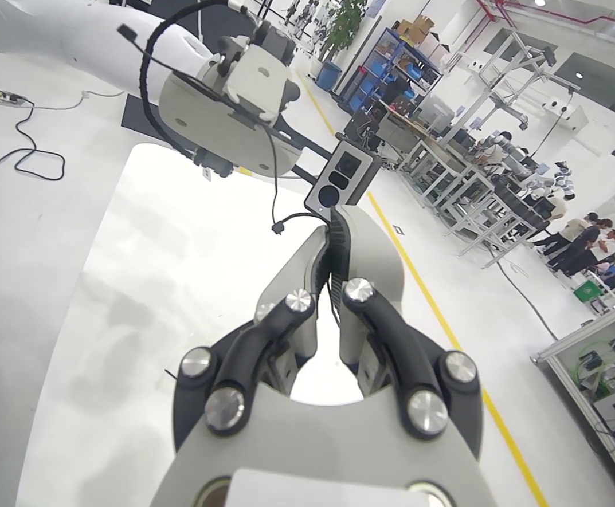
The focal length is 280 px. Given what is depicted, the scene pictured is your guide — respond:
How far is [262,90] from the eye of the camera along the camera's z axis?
0.329 feet

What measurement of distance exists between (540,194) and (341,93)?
3.788 metres

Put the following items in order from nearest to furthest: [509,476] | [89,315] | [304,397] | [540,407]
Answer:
[89,315]
[304,397]
[509,476]
[540,407]

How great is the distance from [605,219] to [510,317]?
130.31 inches

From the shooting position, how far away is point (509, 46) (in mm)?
4404

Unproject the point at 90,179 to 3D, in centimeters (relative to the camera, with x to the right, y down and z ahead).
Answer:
(-118.2, -39.9, 142.8)

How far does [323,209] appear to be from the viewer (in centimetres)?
21.1

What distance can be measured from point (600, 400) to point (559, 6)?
6.384 meters

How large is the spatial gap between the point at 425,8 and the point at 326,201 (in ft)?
19.275

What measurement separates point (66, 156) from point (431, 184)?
4613mm

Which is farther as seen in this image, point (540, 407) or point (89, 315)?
point (540, 407)

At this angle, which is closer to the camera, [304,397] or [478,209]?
[304,397]

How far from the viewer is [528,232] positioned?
3149mm

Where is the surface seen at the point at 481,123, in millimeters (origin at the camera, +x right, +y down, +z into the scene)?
(3143, -2328, 4487)

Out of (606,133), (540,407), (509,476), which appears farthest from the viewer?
(606,133)

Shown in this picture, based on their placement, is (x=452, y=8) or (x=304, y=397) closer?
(x=304, y=397)

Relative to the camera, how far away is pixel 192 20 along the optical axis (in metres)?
1.123

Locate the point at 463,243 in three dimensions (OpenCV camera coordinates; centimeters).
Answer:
(227.6, -14.6, 386.1)

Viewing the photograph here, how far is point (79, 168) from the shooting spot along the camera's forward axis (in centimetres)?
143.4

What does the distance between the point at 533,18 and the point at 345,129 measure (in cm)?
488.9

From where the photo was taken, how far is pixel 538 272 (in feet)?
15.645

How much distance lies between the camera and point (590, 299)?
474.2cm

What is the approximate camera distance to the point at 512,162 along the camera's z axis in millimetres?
3619
